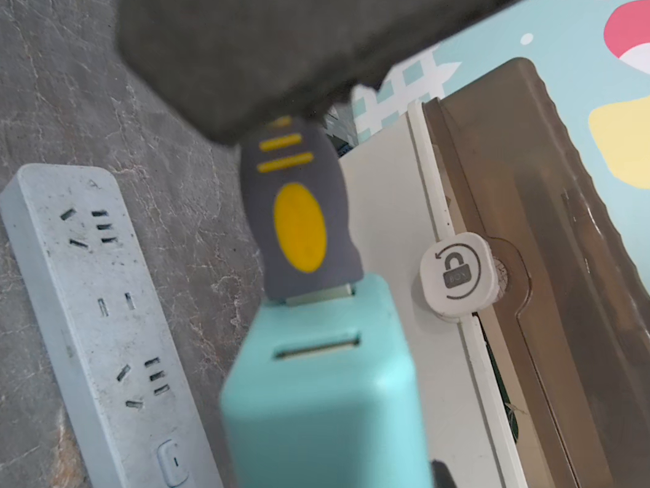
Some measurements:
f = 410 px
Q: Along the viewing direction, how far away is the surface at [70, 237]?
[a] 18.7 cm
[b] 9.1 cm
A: a
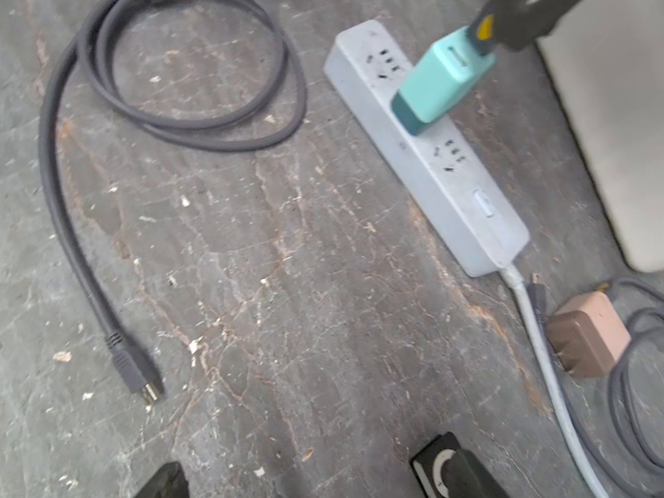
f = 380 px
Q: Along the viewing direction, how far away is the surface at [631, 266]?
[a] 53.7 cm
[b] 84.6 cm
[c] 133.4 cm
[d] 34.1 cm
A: d
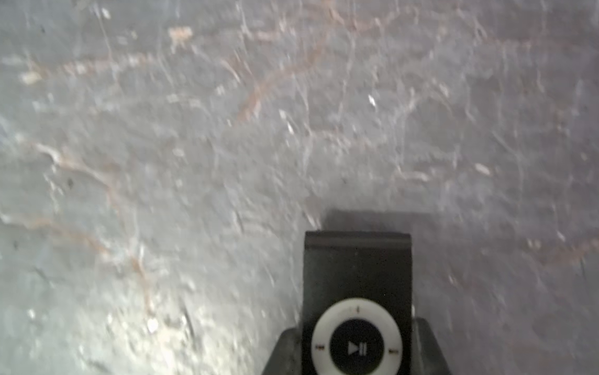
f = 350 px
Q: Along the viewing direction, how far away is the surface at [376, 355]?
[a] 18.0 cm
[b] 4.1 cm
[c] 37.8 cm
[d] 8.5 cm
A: d
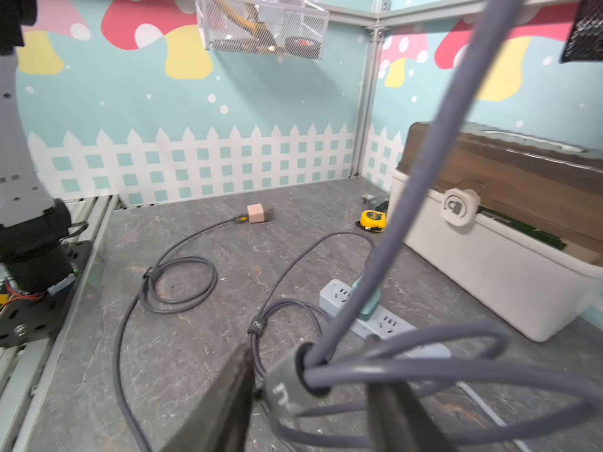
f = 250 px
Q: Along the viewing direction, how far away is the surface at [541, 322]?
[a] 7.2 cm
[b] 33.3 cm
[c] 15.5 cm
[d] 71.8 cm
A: b
